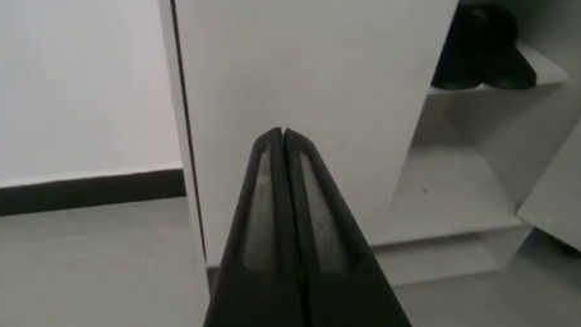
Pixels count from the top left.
From where the picture was taken, the black slippers at 487,47 is about 0.608 m away.
Straight-line distance, the spot at pixel 346,188 to the black slippers at 487,47: 0.291 m.
With the spot at pixel 346,188 set to zero depth, the spot at pixel 167,220 sits at 0.279 m.
A straight line from the spot at pixel 0,305 to the spot at pixel 268,69 would be 0.651 m long.
From the spot at pixel 167,220 to the spot at pixel 432,156 it is 0.522 m.
